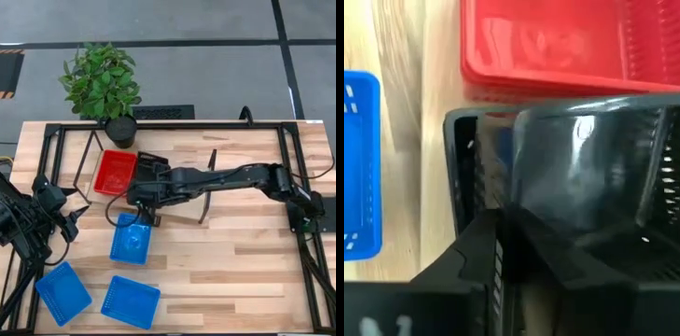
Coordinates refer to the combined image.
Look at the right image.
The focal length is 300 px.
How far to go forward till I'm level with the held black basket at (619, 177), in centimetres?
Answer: Estimated 8.2 centimetres.
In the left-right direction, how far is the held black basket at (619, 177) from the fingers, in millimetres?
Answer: Estimate: 84 millimetres right.
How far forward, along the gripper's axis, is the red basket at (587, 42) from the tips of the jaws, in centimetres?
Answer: Still 15.9 centimetres.
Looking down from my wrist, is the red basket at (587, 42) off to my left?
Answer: no
